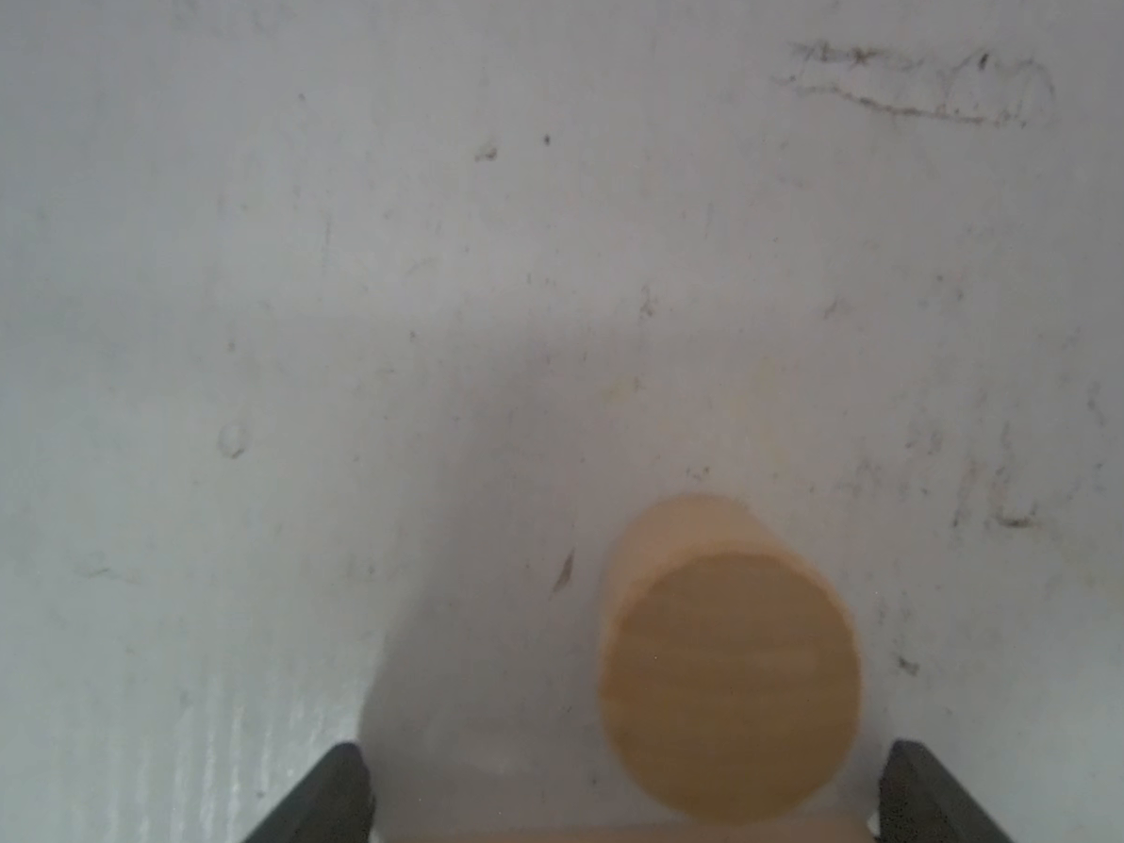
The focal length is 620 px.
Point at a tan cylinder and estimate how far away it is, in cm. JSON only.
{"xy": [728, 640], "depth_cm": 6.4}
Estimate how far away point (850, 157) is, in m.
0.090
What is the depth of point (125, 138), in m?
0.088
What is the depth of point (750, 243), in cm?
9.0
